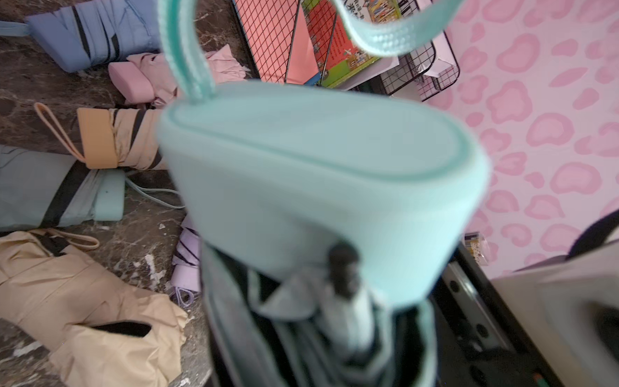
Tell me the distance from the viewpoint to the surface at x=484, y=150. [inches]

The surface at x=484, y=150 appears at a camera distance of 23.9 inches.

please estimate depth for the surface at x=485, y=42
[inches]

The z-distance from the camera to the surface at x=485, y=42 is 22.2 inches.

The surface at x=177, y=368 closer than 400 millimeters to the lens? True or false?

True

